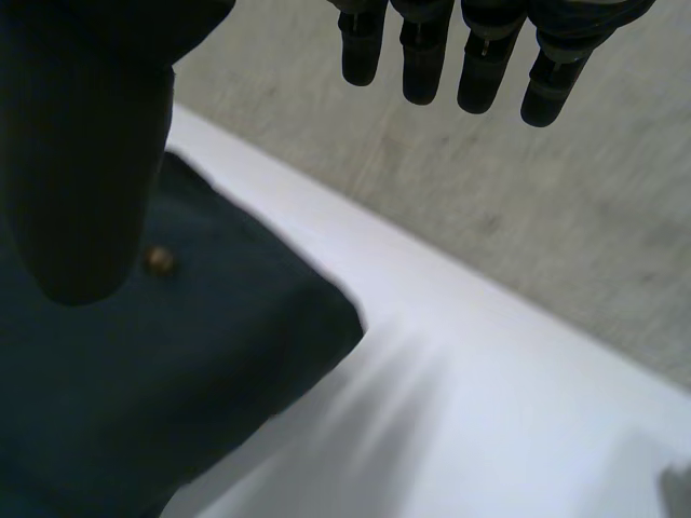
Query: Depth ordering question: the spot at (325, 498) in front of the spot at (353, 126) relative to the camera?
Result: yes
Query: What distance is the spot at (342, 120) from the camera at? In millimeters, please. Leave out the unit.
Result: 675
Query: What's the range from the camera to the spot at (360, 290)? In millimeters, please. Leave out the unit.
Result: 421
